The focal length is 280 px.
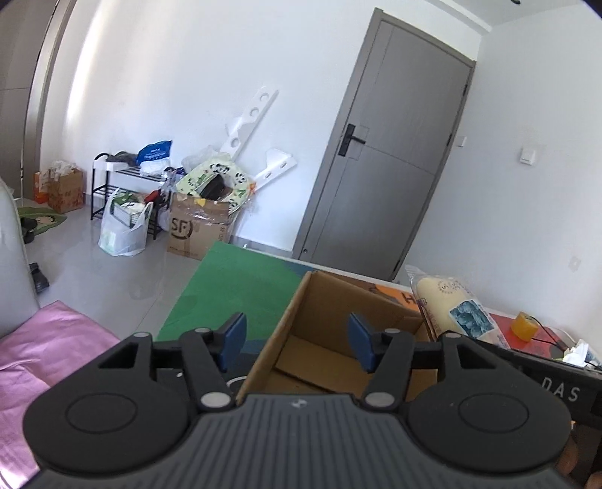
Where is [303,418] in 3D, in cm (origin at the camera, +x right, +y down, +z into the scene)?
(0.1, 3.6, 5.3)

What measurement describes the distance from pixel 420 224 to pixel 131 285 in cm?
196.7

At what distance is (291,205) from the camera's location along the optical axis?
1.907m

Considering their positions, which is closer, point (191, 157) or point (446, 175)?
point (191, 157)

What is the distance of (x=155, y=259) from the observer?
1595 millimetres

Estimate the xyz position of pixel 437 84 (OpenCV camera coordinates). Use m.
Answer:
(0.985, -1.190, 1.545)

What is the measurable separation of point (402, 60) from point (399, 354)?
2.053 metres

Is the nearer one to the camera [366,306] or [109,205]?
[366,306]

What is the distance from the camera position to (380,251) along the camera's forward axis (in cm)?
207.3

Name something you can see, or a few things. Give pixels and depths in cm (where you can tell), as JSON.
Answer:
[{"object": "pink cloth", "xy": [45, 346]}, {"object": "open cardboard box", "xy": [339, 339], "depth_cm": 32.8}, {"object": "yellow tape roll", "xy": [524, 326], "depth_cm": 53.5}]

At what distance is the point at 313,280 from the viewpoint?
314mm

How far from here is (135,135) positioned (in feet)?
5.375

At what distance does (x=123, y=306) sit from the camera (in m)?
1.178

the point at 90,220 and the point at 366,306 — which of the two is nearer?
the point at 366,306

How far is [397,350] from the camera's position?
8.6 centimetres

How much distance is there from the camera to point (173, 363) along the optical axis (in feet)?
0.291

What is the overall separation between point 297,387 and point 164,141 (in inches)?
73.09

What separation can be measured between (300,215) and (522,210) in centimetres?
140.7
